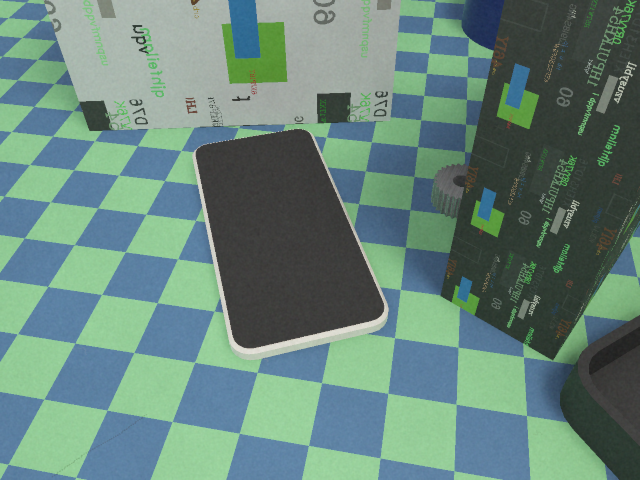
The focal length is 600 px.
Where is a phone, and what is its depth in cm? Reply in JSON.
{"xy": [283, 246], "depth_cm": 31.6}
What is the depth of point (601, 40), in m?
0.179
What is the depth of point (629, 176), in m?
0.199
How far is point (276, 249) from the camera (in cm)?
31.4
